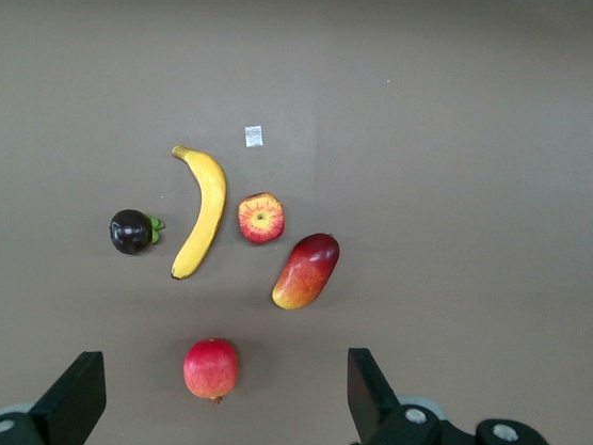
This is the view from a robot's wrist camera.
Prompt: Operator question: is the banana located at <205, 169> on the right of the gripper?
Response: nope

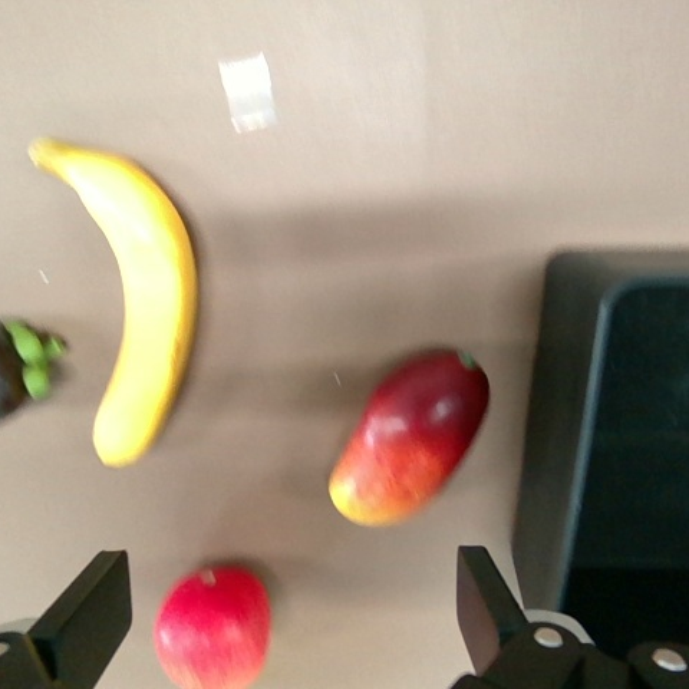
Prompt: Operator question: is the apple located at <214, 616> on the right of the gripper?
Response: nope

